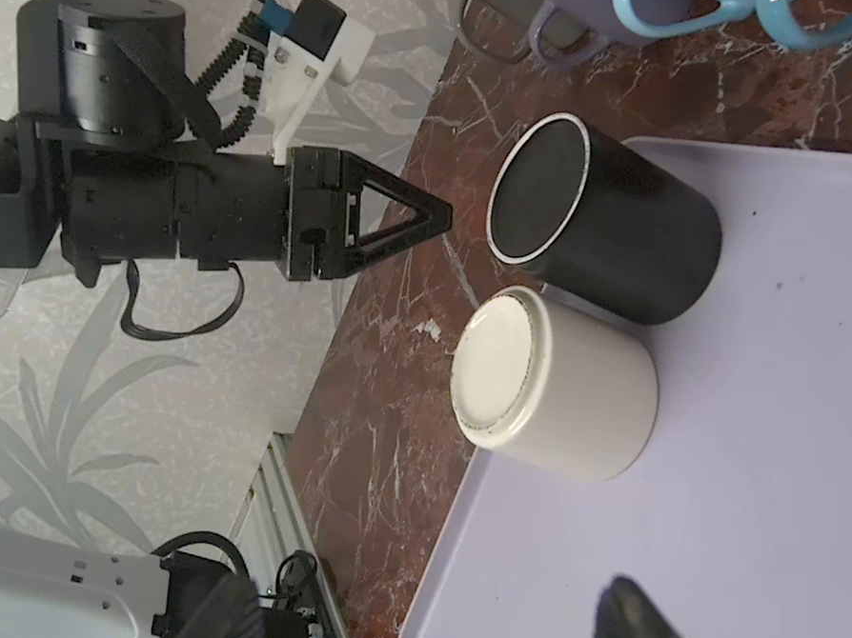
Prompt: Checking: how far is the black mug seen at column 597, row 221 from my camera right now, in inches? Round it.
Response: about 12 in

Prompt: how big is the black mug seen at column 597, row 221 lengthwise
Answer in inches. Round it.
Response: about 5 in

